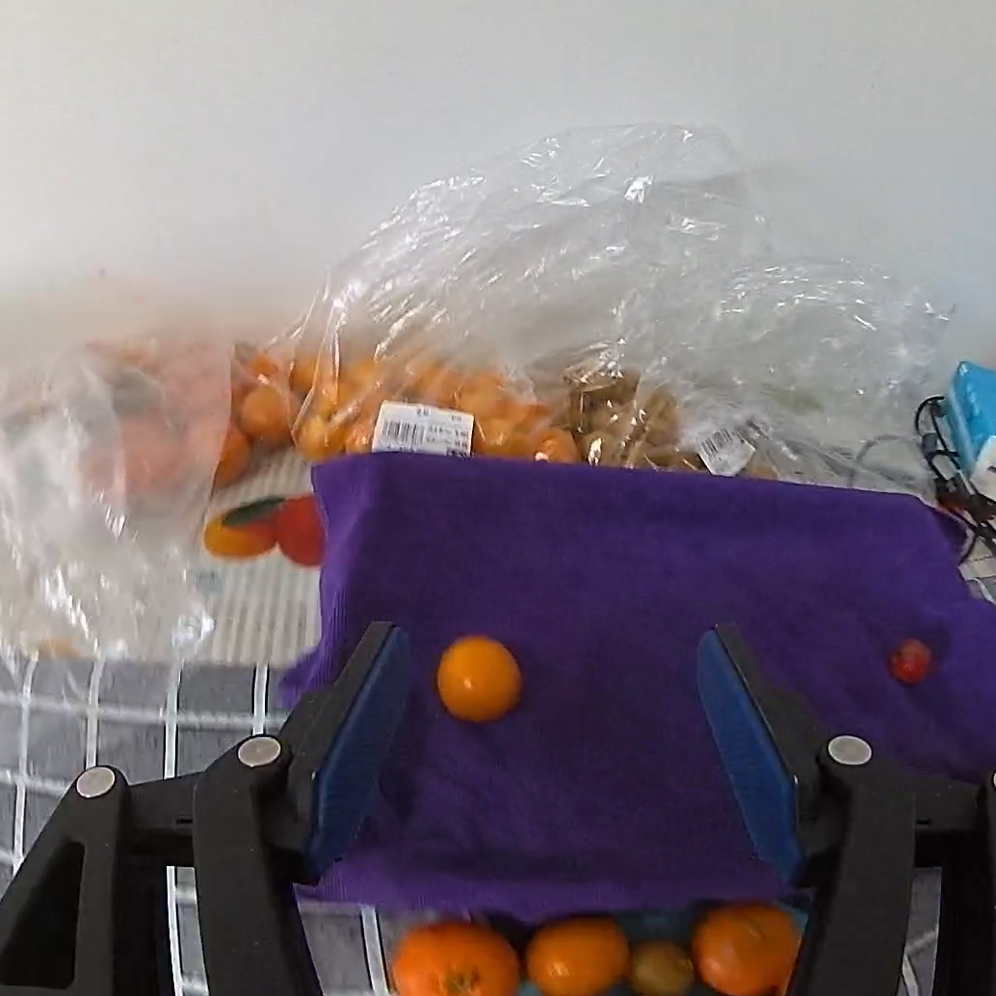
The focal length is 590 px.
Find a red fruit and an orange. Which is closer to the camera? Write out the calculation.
Red fruit: pixel (908, 662), depth ≈ 25.7 cm
Orange: pixel (477, 678), depth ≈ 22.1 cm
Compare the depths: 22.1 < 25.7
Answer: orange
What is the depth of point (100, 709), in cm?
19.4
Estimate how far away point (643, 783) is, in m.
0.221
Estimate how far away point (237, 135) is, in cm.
28.1
